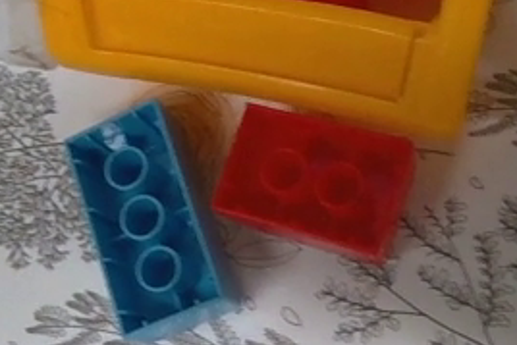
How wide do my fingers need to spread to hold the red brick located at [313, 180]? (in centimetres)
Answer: 3.4
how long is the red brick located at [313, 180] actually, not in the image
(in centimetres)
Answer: 5.0
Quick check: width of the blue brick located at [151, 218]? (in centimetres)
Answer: 3.3
